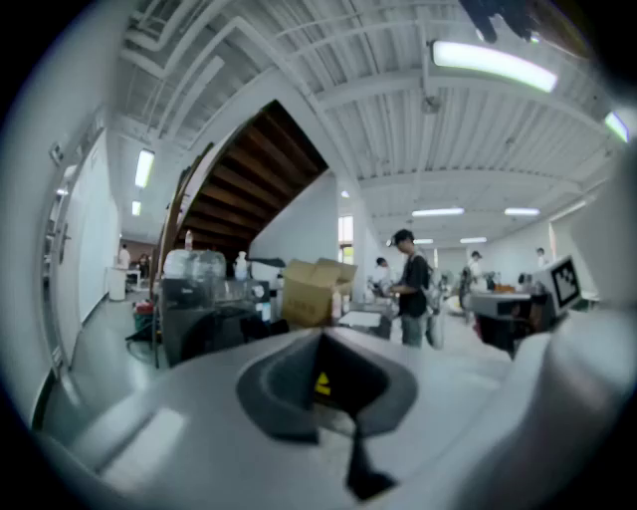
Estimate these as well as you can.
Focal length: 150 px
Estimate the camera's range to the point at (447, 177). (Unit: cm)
About 181.9 centimeters from the camera.
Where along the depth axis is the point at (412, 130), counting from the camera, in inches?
52.4 inches, roughly.
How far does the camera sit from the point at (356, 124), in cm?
Roughly 138.2 centimeters from the viewpoint.
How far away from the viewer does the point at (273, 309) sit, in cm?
I'd say 170.3 centimeters.
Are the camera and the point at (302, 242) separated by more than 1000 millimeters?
Yes.
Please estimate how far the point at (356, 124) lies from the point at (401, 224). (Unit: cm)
Around 368.1 centimeters, point to point.
